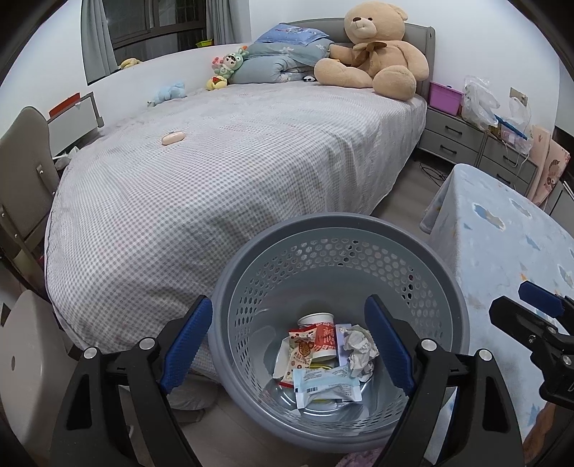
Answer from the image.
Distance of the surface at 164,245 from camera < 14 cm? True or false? false
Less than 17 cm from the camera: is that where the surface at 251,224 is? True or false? false
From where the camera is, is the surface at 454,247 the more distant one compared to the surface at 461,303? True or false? true
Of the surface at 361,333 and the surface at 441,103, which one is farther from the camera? the surface at 441,103
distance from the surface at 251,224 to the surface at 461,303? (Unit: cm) 27.6 cm
